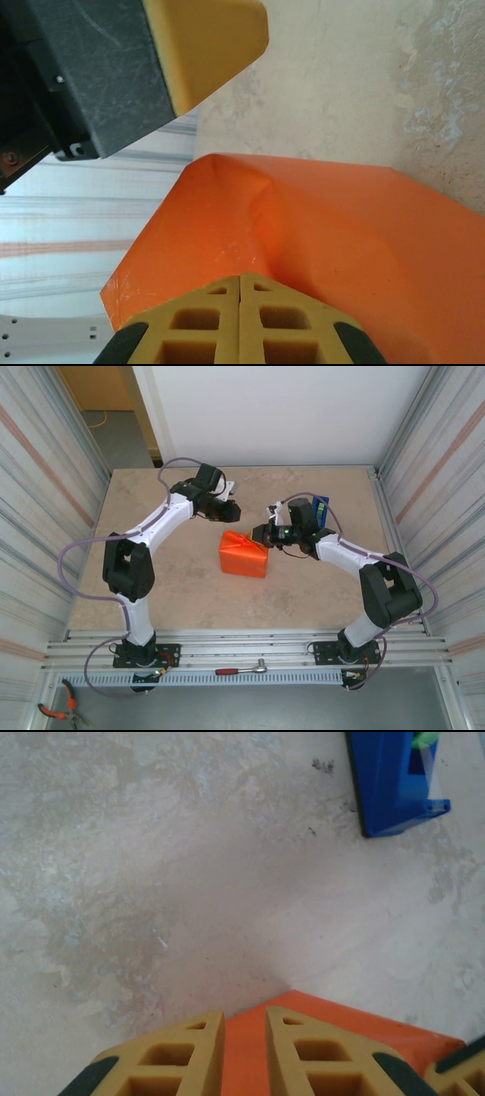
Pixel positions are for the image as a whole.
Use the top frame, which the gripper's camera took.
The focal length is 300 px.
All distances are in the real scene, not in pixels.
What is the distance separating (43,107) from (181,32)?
5.8 cm

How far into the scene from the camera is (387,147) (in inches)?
9.13

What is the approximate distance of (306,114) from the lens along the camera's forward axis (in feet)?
1.064

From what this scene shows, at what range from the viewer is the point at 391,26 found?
232 millimetres

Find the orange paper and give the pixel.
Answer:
[356,235]

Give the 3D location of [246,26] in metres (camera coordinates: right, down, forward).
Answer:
(0.002, -0.048, 0.094)

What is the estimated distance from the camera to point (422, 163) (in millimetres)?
206

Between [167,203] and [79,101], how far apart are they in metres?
0.062

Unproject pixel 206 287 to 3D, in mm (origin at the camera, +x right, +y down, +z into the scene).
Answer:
(-9, 30, 82)

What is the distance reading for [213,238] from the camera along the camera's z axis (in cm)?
12.2

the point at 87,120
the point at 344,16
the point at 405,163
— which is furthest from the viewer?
the point at 344,16

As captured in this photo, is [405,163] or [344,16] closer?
[405,163]

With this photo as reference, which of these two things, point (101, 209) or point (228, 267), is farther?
point (101, 209)

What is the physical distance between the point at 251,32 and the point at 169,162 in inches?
25.16

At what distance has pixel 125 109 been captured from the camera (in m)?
0.095

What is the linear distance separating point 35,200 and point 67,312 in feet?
0.986

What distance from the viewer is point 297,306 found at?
7.2 cm

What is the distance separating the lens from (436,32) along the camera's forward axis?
201 millimetres
